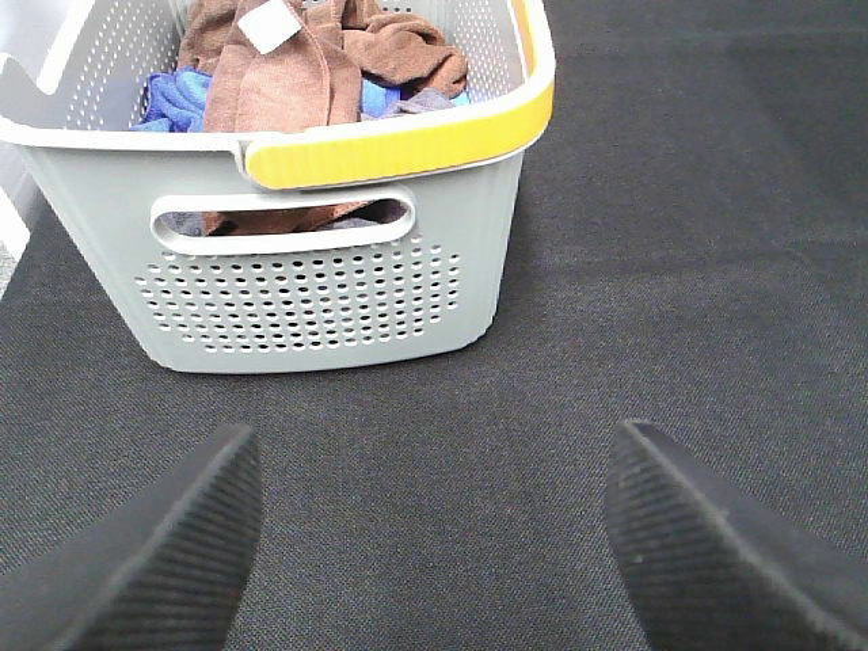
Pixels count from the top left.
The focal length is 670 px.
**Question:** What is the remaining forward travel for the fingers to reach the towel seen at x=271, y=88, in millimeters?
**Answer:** 373 millimeters

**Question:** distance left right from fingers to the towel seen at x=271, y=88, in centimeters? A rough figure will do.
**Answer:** left: 10 centimeters

